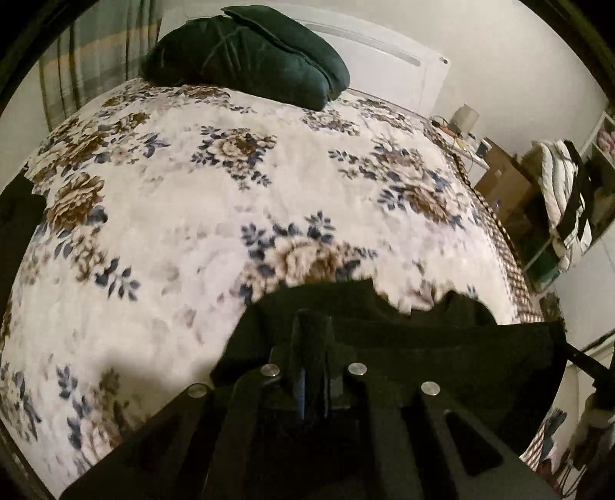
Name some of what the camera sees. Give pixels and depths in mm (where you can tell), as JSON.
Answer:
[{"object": "small garment", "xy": [442, 346]}, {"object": "floral blanket", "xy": [192, 231], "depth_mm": 310}]

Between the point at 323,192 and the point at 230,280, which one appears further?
the point at 323,192

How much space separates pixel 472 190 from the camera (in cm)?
66.4

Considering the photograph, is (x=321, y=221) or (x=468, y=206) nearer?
(x=321, y=221)

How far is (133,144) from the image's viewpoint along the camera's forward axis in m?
0.378

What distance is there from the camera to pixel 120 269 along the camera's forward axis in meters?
0.248

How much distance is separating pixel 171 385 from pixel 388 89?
61.05 inches

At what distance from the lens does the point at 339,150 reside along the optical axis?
542mm

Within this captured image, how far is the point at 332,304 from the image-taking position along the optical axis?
28.5 cm

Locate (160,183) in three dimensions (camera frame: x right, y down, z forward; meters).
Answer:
(-0.266, -0.138, 0.342)

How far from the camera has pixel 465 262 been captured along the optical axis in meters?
0.421

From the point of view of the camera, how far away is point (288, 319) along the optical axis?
0.841ft

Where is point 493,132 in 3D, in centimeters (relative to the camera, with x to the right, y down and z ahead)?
(139.8, -97.7, 117.8)

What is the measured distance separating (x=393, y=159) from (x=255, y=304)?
55.8cm

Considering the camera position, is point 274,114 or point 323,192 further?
point 274,114

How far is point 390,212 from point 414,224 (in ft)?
0.183

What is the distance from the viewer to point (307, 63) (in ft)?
2.058

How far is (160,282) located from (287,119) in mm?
544
